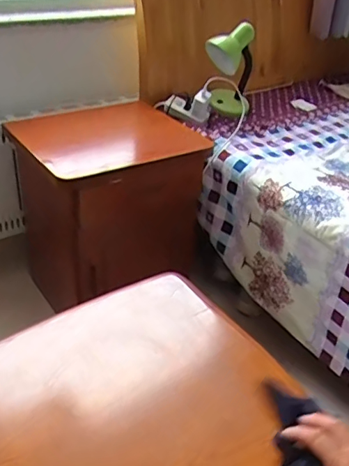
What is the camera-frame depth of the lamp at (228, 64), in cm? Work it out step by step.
Edges: (241, 22), (234, 117)
Real size across the view ~ 27.0 cm
Size in the image = sqrt((241 - 234)**2 + (117 - 22)**2) = 95 px
Focal length ~ 500 px
Distance from the camera = focal length * real size / size in the image = 500 * 27.0 / 95 = 142.1 cm
